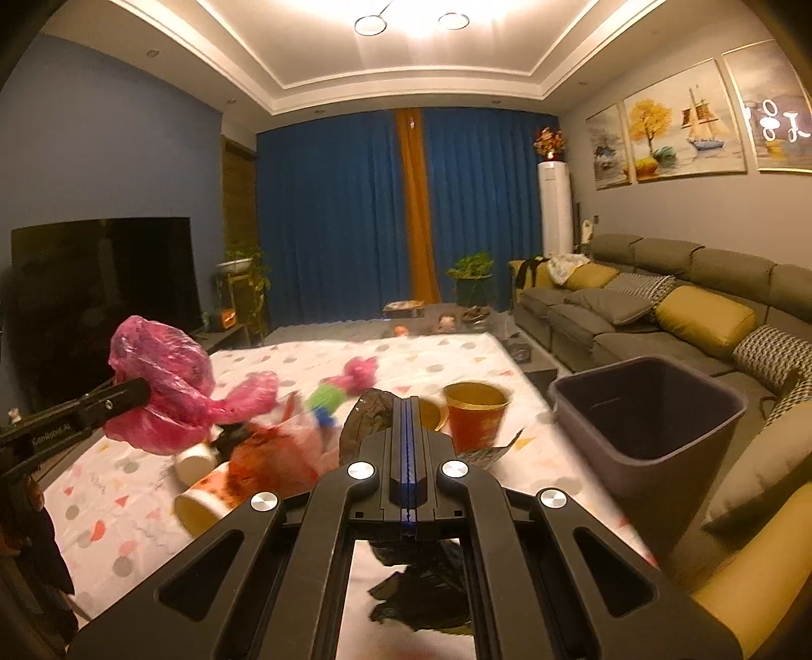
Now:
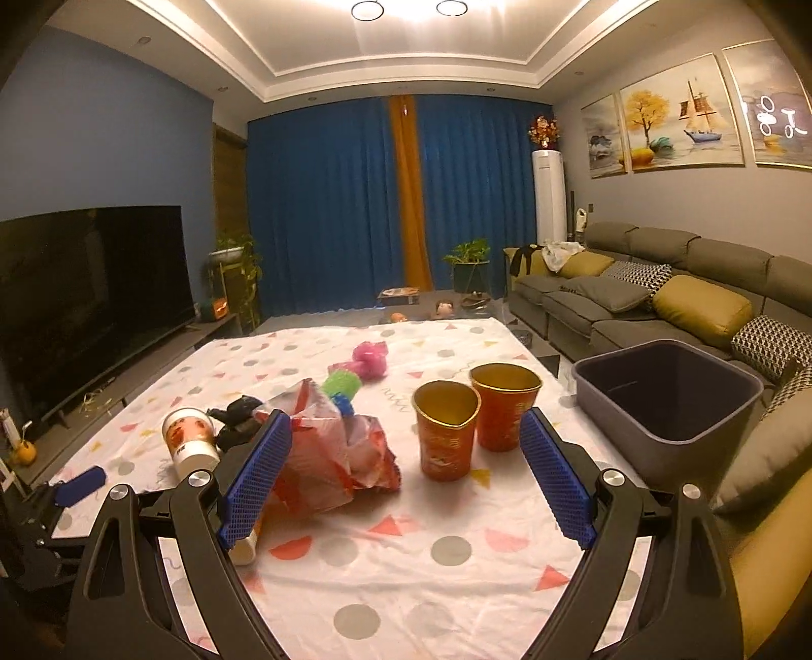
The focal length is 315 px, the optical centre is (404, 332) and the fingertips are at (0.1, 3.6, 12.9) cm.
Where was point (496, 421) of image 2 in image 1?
[464, 436]
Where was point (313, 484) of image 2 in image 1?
[292, 485]
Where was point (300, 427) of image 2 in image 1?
[280, 435]
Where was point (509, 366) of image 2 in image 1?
[476, 385]
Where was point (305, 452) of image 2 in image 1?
[285, 457]
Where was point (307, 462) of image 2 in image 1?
[286, 466]
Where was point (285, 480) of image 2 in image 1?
[269, 481]
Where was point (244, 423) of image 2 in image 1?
[238, 430]
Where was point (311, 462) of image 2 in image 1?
[290, 466]
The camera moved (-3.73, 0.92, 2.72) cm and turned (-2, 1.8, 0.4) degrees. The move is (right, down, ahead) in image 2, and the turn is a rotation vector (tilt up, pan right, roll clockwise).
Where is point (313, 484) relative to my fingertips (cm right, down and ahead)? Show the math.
Match in image 1: (292, 485)
Lens distortion: too large to triangulate
Depth by eye: about 22.8 cm
Right of the camera: about -7.4 cm
Down from the camera: about 12.4 cm
Offset = (right, down, depth) - fingertips = (-7.4, 12.4, 22.8) - (0.1, 3.6, 12.9) = (-7.5, 8.8, 9.9) cm
Between the fingers? no
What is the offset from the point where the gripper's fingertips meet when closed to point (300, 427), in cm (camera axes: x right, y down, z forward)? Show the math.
Match in image 1: (280, 435)
Lens distortion: too large to triangulate
Depth by eye: about 22.4 cm
Right of the camera: about -8.0 cm
Down from the camera: about 7.3 cm
Offset = (right, down, depth) - fingertips = (-8.0, 7.3, 22.4) - (0.1, 3.6, 12.9) = (-8.1, 3.7, 9.5) cm
Between the fingers? no
